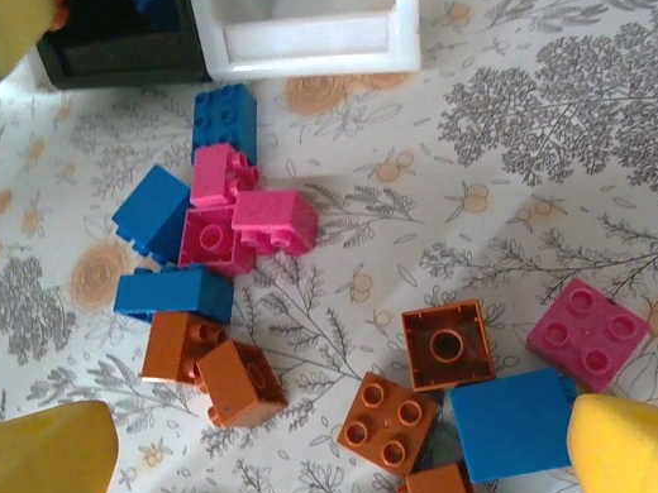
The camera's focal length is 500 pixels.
Estimate depth: the loose bricks near column 232, row 218.
Roughly 25.6 centimeters.
Along the viewing direction, how far away is the point at column 229, row 152?
That's 25.4 centimeters.
Along the viewing direction, how far away is the point at column 601, row 296?
Estimated at 18.6 centimeters.
How far would I have to move to get from the loose bricks near column 232, row 218 to the point at column 289, row 255 in a straight line?
The distance is about 3.5 centimeters.
Tell me the distance from the camera to the point at column 70, row 152.
Depth: 34.0 centimeters.
How far is it from the point at column 267, row 52 over to the point at column 168, row 80?
Best guess: 7.0 centimeters.
Give the depth of the point at column 573, row 144 relative to the camera.
About 22.9 centimeters from the camera.
